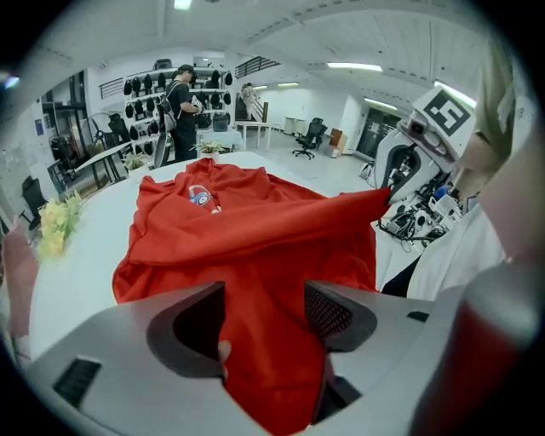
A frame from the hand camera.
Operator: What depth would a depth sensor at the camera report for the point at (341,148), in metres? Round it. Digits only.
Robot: 4.3
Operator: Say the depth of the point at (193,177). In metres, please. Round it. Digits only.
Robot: 0.3
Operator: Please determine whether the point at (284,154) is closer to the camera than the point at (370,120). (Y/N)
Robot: Y.
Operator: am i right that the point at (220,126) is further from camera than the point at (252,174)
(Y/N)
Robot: Y.
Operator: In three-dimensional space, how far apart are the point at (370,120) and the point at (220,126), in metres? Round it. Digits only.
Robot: 7.0
